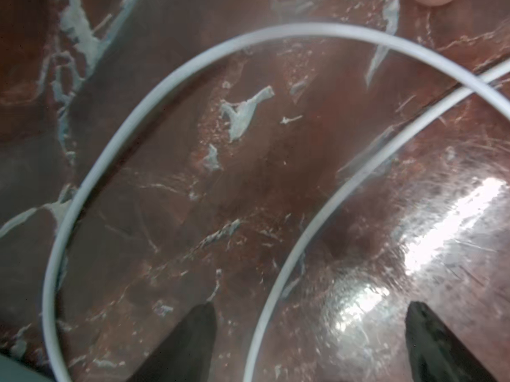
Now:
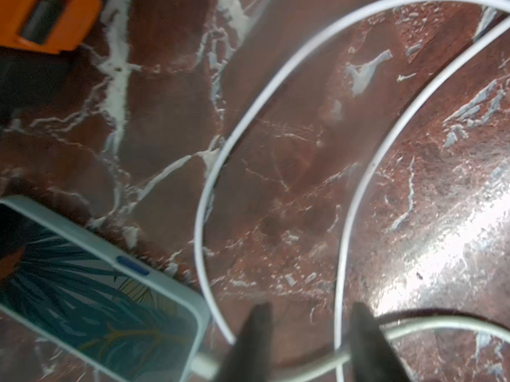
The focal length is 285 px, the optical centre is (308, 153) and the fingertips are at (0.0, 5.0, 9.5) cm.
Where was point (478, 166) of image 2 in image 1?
[377, 225]
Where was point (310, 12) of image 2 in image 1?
[174, 37]
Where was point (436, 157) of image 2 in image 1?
[329, 214]
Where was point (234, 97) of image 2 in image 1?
[86, 137]
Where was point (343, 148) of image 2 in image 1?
[221, 201]
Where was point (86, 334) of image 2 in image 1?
out of view
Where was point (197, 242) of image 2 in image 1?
[45, 317]
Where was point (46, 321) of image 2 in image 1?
out of view
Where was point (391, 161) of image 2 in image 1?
[278, 218]
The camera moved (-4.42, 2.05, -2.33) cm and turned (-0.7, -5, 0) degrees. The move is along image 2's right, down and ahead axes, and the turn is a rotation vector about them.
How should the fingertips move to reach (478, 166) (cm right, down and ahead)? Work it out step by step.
In image 1: (377, 225)
Lens distortion: small
With the camera's turn undone = (377, 225) rotated by (0.7, 5, 0) degrees = (404, 223)
Shift in x = 404 - 478 = -74 px
Pixels from centre = 404 - 308 = 96 px
Depth = (focal length · move right - pixels from centre · move ahead) / shift = (285 · (-4.42) - 96 · (-2.33)) / (-74) = (-1259.7 - (-223.68)) / (-74) = -1036.02 / (-74) = 14.0 cm
Right of the camera = (x - centre x) · depth / focal length = (478 - 308) · 14.0 / 285 = 8.4 cm
Down from the camera = (y - centre y) · depth / focal length = (166 - 153) · 14.0 / 285 = 0.6 cm
Offset = (right, down, depth) - fingertips = (8.4, 0.6, 14.0) - (0.0, 5.0, 9.5) = (8.4, -4.4, 4.5) cm
Is that point where the fingertips would close? no
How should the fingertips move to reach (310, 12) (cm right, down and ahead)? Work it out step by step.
In image 1: (174, 37)
Lens distortion: small
With the camera's turn undone = (174, 37) rotated by (0.7, 5, 0) degrees = (203, 37)
Shift in x = 203 - 310 = -107 px
Pixels from centre = 203 - 308 = -105 px
Depth = (focal length · move right - pixels from centre · move ahead) / shift = (285 · (-4.42) - (-105) · (-2.33)) / (-107) = (-1259.7 - 244.65) / (-107) = -1504.35 / (-107) = 14.1 cm
Right of the camera ≈ 0.1 cm
Down from the camera ≈ -6.5 cm
Offset = (right, down, depth) - fingertips = (0.1, -6.5, 14.1) - (0.0, 5.0, 9.5) = (0.1, -11.5, 4.6) cm
Is that point where the fingertips would close? no
